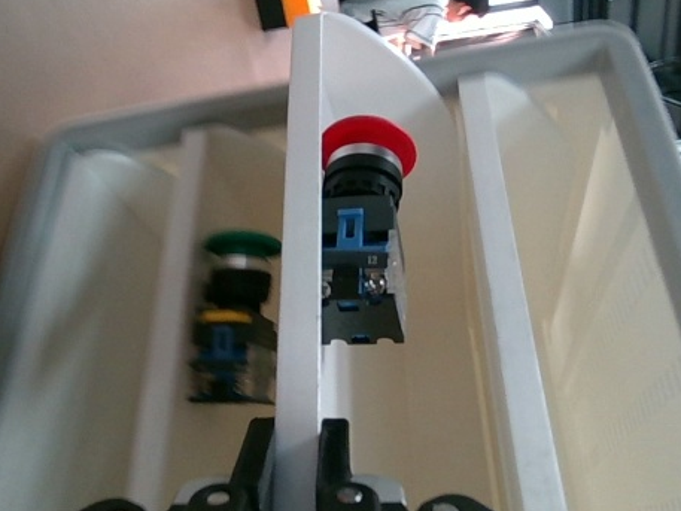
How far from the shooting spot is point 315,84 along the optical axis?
202 mm

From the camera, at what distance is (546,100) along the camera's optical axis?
270mm

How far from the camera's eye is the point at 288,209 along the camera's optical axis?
0.590ft

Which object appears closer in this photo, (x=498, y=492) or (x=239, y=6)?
(x=498, y=492)

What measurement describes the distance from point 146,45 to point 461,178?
0.272 metres

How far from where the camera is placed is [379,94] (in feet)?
0.806

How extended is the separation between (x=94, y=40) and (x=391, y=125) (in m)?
0.232

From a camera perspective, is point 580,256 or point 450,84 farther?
point 580,256

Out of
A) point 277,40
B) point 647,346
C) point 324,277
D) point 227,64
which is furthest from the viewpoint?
point 277,40

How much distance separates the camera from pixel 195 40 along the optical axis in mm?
498

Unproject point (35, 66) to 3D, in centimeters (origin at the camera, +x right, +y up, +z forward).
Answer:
(-15.8, 9.8, 29.3)

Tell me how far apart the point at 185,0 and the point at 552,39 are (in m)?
0.347

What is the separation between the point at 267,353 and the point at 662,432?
0.172 m

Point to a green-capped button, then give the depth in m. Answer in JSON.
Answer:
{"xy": [230, 319], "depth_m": 0.248}

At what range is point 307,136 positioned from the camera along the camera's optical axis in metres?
0.192

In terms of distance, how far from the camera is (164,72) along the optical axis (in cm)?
43.6

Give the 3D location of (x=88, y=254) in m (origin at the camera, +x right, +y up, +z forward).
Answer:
(-0.126, 0.001, 0.286)

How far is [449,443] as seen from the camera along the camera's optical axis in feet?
0.882
